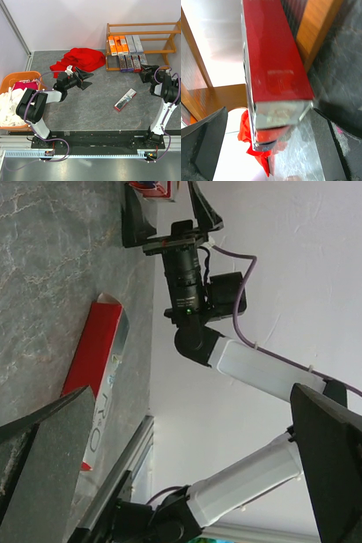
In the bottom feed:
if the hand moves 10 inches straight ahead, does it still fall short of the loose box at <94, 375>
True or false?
false

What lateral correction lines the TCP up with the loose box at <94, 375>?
Best guess: 4.2 inches to the left.

